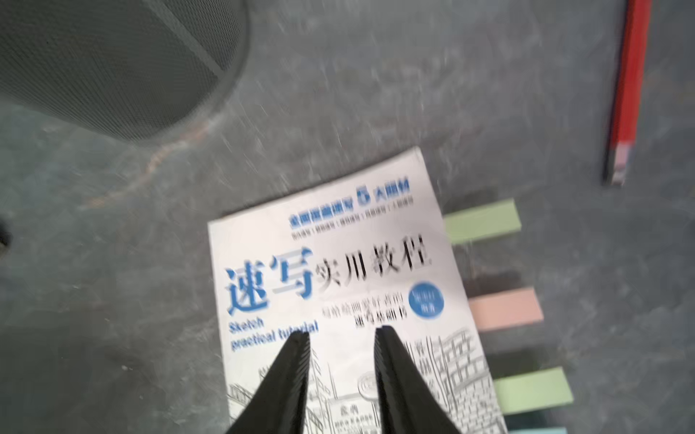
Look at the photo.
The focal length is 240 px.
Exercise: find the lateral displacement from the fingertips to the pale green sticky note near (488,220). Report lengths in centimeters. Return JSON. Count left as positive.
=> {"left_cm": -10}
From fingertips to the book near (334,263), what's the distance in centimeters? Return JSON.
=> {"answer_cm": 10}
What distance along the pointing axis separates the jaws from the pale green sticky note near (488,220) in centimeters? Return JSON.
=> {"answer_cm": 9}
